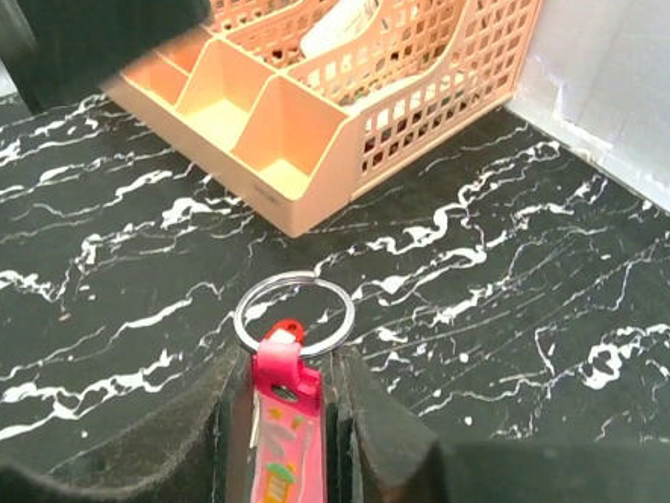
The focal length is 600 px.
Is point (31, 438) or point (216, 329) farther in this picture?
point (216, 329)

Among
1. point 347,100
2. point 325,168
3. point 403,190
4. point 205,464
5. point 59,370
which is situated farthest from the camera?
point 347,100

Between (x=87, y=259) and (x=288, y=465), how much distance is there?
1.172 feet

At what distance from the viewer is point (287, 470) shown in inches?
6.23

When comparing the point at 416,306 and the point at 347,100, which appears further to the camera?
the point at 347,100

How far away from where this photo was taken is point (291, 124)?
20.26 inches

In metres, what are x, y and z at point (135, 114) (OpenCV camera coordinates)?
(-0.195, -0.134, 0.587)

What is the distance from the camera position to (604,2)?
1.780 ft

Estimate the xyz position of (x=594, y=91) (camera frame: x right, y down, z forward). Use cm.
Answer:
(24.7, -15.1, 57.9)

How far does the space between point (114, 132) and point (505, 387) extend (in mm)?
424

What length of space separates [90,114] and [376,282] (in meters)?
0.35

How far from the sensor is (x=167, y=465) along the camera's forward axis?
0.07 m

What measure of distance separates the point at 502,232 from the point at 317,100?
0.19 m

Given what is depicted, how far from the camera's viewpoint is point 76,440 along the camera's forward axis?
35.8 centimetres

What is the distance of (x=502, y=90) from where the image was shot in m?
0.63

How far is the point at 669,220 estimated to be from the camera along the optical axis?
52.5 centimetres

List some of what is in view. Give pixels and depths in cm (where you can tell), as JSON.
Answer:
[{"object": "keyring", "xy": [294, 312]}, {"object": "slim pink tag", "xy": [287, 456], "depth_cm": 15.6}]

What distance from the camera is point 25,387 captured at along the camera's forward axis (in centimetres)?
38.2
